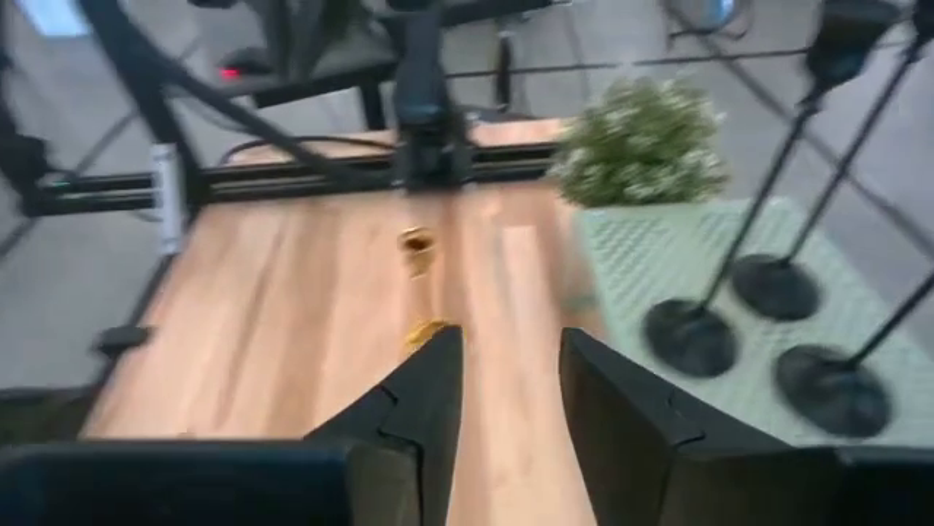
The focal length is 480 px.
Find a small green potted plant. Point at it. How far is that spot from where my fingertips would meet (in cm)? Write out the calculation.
Where the fingertips would meet: at (513, 346), depth ~ 10.9 cm
Small green potted plant: at (637, 158), depth ~ 47.0 cm
Ahead = object depth - fingertip depth = 47.0 - 10.9 = 36.1 cm
Right of the fingertips ~ 15.8 cm
Down from the fingertips ~ -12.4 cm
Total distance = sqrt(ahead**2 + right**2 + down**2) = sqrt(36.1**2 + 15.8**2 + (-12.4)**2) = 41.3 cm
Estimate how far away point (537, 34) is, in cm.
324.1
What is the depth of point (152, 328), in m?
0.563
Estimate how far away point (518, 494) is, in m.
0.415
